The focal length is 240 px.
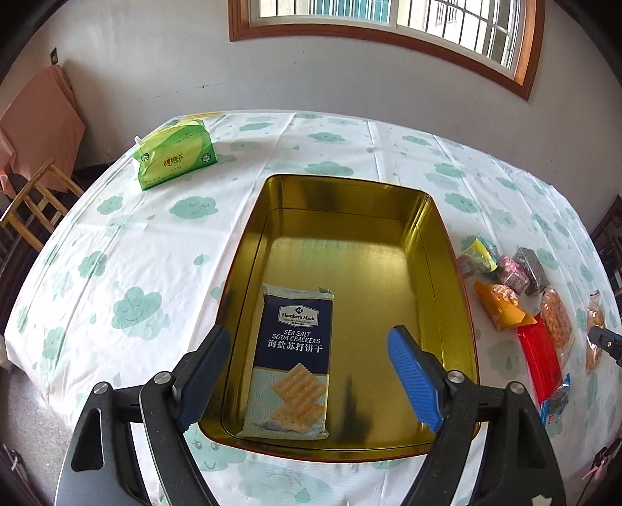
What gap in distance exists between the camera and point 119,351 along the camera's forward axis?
0.539 feet

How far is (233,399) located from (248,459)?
50 mm

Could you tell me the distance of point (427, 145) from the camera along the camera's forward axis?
42.2 centimetres

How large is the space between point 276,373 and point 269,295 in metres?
0.062

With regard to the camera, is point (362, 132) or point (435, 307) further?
point (362, 132)

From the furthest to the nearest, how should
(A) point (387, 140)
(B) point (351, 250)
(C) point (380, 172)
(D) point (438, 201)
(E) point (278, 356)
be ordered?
(A) point (387, 140) > (C) point (380, 172) > (D) point (438, 201) > (B) point (351, 250) > (E) point (278, 356)

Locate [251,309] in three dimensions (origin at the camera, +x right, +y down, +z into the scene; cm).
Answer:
(-4.9, 3.8, 19.8)

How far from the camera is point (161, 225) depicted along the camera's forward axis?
25.8 centimetres

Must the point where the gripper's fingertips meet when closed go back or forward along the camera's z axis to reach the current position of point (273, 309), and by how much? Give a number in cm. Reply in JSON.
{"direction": "forward", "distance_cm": 4.9}

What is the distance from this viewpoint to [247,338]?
18.3 cm

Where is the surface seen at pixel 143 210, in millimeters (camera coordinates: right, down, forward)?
(-237, -77, 276)

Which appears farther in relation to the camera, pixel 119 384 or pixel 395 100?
pixel 395 100

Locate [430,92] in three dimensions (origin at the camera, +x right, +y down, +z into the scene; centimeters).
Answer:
(57.5, -81.8, 81.6)

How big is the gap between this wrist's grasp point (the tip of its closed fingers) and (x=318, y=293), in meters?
0.063

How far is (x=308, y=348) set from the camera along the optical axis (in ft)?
0.539

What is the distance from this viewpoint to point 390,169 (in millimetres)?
343

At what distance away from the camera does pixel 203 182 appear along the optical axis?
0.310 metres

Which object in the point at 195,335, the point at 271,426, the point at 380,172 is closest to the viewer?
the point at 271,426

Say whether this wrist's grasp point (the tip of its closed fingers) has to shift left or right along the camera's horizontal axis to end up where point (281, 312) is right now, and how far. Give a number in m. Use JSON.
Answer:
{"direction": "left", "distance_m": 0.021}

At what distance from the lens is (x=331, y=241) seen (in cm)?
24.7

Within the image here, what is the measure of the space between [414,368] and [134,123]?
1923mm

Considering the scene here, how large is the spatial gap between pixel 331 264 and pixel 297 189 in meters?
0.088

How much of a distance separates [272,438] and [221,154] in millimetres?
400

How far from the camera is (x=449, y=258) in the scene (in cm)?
18.3

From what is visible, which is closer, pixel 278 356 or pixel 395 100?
pixel 278 356

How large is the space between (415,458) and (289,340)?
0.141 metres

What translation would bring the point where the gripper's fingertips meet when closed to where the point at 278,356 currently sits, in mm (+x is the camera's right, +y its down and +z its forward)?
(-21, 30, 28)
